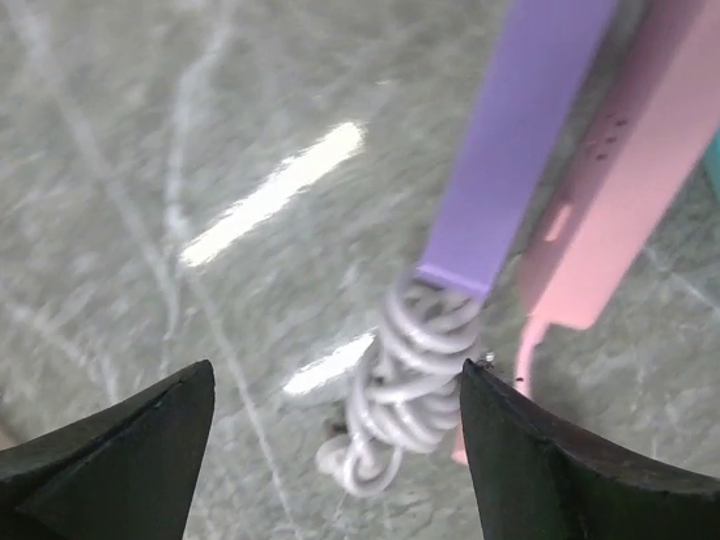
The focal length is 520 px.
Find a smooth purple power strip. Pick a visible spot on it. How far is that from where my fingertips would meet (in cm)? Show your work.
Where the fingertips would meet: pixel (334, 375), depth ≈ 14.9 cm
Smooth purple power strip: pixel (549, 39), depth ≈ 16.3 cm
Forward = object depth − fingertip depth = 16.3 − 14.9 = 1.4 cm
Right of the fingertips ≈ 6.9 cm
Down from the fingertips ≈ -10.5 cm
Distance = √(forward² + right² + down²) = √(1.4² + 6.9² + (-10.5)²) = 12.6 cm
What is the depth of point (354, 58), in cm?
22.6
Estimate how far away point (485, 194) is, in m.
0.191
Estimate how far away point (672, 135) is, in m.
0.173
